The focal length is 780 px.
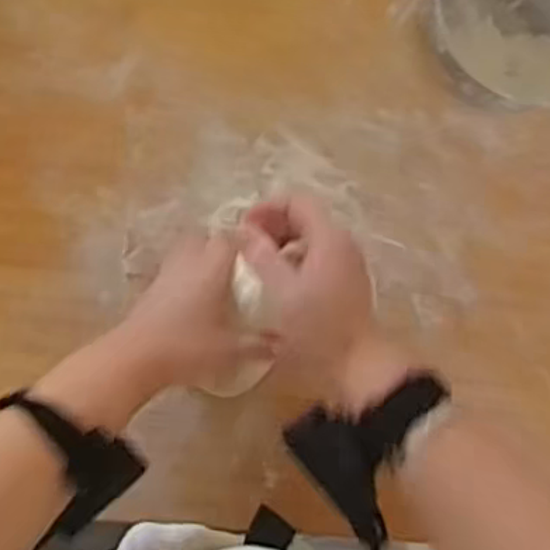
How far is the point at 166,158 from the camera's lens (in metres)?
0.66

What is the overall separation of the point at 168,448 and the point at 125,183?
0.22m

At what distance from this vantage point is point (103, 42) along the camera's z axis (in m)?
0.65

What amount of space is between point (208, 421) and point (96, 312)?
0.13 metres

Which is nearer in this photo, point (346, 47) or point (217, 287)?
point (217, 287)

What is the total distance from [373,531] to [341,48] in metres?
0.38

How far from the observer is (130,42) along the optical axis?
2.120 ft

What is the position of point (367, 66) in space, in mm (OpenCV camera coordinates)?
(81, -182, 671)

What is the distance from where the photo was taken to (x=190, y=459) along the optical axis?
2.212 ft

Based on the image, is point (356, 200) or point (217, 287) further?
point (356, 200)

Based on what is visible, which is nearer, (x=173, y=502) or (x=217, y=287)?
(x=217, y=287)

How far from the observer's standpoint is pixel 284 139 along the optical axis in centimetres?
66.0

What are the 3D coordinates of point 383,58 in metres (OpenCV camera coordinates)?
(0.095, -0.190, 0.670)

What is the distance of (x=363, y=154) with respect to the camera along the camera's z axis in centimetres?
67.8

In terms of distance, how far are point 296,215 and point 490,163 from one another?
0.789 feet

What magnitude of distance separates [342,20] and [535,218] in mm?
238

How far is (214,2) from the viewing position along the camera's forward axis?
648mm

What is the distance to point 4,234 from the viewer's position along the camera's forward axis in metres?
0.65

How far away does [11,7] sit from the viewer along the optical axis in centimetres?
63.7

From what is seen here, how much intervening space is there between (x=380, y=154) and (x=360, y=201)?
0.05 m

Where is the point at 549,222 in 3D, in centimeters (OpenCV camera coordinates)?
(23.5, -4.8, 68.9)
